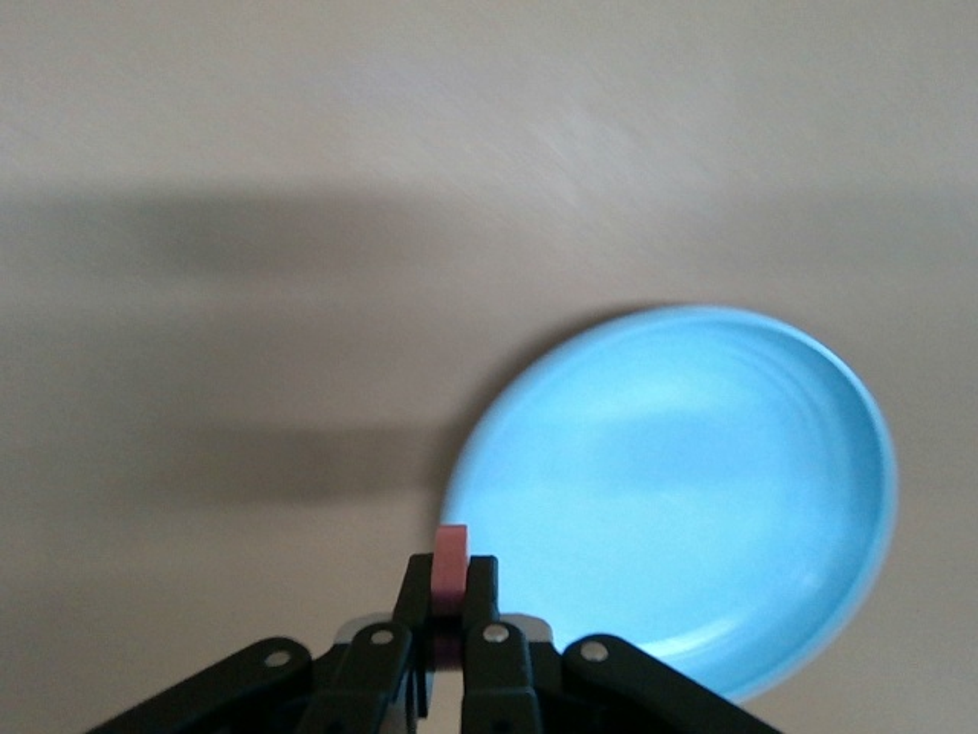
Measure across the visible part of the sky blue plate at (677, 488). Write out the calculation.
True span ≈ 19.1 cm
Edge pixels: (477, 427), (885, 547)
Apparent span = sqrt((885 - 477)^2 + (547 - 427)^2) = 425 px
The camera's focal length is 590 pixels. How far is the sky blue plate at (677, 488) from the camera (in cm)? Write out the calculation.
Depth = focal length * true span / apparent span = 590 * 19.1 / 425 = 26.5 cm
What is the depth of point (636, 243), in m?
0.24
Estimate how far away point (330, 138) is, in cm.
21.7
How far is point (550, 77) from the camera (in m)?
0.22
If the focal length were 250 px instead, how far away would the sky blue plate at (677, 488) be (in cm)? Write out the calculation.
Depth = focal length * true span / apparent span = 250 * 19.1 / 425 = 11.2 cm
